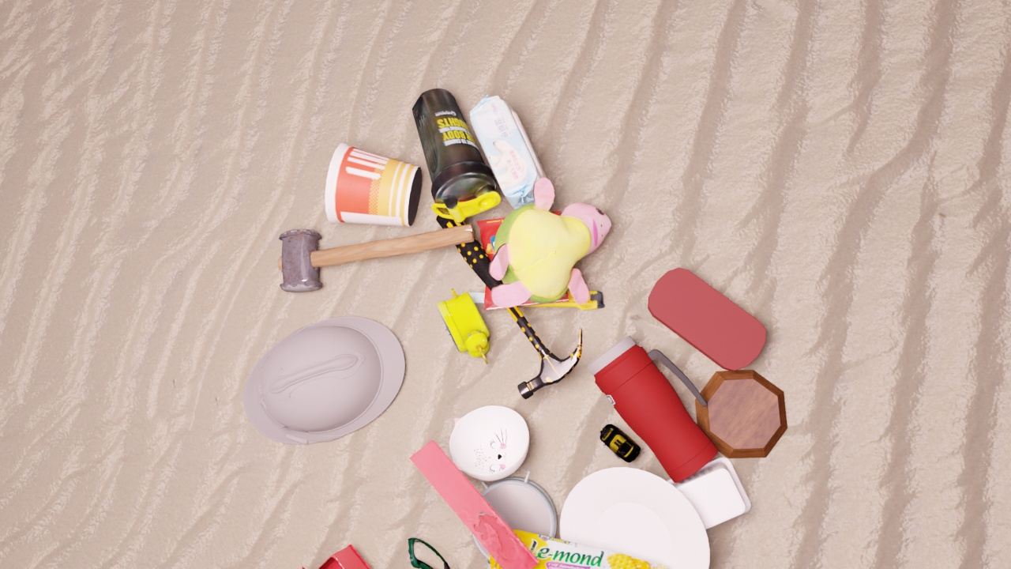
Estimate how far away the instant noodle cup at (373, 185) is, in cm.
111.8
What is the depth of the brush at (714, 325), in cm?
104.7
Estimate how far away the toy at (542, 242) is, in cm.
101.9
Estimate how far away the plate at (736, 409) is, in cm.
102.6
